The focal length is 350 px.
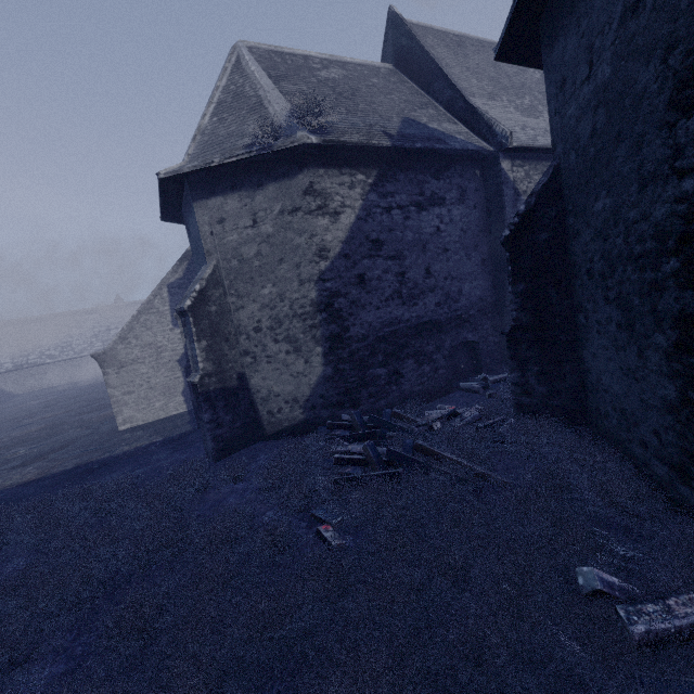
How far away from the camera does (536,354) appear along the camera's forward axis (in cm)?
685

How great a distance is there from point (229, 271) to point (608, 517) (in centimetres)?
901

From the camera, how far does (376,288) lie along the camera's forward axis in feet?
30.4

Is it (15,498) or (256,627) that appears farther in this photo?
(15,498)

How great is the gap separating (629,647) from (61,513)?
916 centimetres

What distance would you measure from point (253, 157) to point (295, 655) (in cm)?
937

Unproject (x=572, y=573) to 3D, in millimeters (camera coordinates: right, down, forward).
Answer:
(2183, 2194, 3367)

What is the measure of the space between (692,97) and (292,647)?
6.33m

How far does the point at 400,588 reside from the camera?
374cm

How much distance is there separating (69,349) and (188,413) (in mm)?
39369

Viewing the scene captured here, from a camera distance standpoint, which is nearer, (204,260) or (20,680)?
(20,680)

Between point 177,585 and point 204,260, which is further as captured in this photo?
point 204,260

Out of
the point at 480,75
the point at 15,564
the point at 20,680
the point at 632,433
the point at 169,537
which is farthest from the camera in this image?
the point at 480,75

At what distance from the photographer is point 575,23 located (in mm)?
4719

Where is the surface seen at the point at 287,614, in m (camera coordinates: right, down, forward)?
(-0.63, 2.84, 3.69)

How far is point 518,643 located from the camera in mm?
2896

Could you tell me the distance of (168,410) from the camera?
15109 mm

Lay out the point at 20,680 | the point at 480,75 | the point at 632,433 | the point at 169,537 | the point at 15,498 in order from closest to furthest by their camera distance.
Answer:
the point at 20,680
the point at 632,433
the point at 169,537
the point at 15,498
the point at 480,75

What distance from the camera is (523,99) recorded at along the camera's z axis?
12984 millimetres

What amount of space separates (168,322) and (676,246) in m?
16.0

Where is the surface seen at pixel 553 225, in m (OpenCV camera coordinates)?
(3.66, -2.16, 6.14)

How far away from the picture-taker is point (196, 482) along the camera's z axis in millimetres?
7582

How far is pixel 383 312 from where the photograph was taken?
9.39 meters
